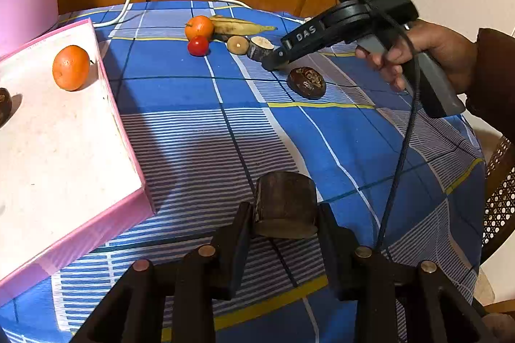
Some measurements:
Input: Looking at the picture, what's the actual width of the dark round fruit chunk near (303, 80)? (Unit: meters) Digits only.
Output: 0.045
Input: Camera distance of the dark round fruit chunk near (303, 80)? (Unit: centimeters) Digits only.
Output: 23.3
